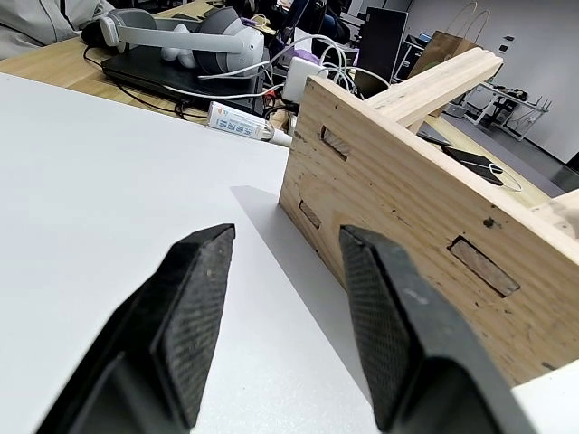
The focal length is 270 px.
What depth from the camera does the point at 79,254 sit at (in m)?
0.206

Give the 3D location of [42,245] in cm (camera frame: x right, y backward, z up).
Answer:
(-18.1, -20.2, -1.6)

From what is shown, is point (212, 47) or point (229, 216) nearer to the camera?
point (229, 216)

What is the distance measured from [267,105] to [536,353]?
54.5cm

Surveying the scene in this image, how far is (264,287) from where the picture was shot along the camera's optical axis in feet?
0.757

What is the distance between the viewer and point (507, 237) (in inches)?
5.61

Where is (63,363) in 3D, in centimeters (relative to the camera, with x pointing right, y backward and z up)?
(-12.5, -15.3, -7.8)

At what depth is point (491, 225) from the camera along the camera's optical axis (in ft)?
0.482

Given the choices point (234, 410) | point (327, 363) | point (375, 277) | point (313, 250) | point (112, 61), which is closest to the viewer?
point (375, 277)

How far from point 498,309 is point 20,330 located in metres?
0.276

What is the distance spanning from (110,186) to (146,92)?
275 mm

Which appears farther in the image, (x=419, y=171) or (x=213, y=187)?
(x=213, y=187)

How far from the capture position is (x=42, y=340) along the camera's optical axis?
0.158 meters

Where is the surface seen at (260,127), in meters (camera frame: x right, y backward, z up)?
(-0.044, -0.430, 0.153)

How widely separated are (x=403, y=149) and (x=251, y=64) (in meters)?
0.438

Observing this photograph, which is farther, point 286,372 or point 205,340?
point 286,372

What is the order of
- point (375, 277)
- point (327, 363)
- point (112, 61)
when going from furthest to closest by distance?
point (112, 61), point (327, 363), point (375, 277)

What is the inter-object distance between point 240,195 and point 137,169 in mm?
114

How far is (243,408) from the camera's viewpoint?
0.537 ft

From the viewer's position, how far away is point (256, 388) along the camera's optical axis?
17.4 cm

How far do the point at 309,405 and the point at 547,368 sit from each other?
0.136 meters

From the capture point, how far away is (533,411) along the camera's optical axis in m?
0.222

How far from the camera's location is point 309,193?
10.68 inches
